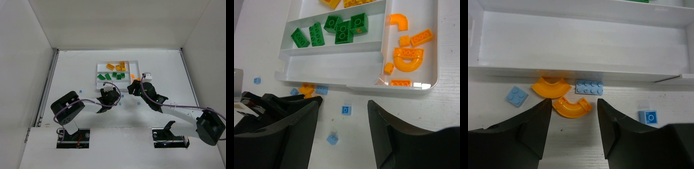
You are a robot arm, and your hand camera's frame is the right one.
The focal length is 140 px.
1. What distance along the pointing axis separates the jaws from the light blue plate at [589, 87]?
1.9 centimetres.
2. The light blue plate at [589, 87], left of the hand or right of it?
[A] left [B] right
[B] right
